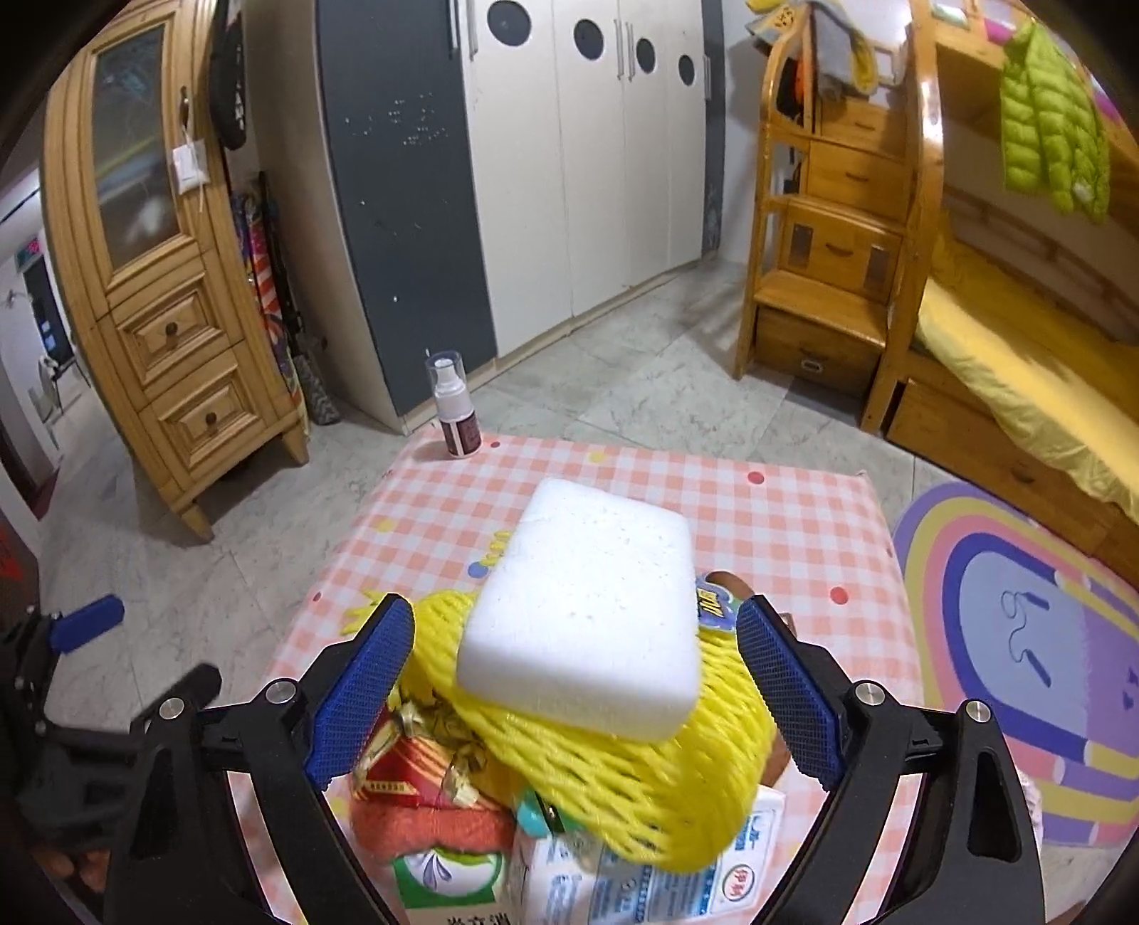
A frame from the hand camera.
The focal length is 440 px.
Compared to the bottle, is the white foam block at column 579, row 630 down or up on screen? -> down
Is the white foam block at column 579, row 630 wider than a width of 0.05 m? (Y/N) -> Y
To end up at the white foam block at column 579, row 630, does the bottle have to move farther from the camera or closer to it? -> closer
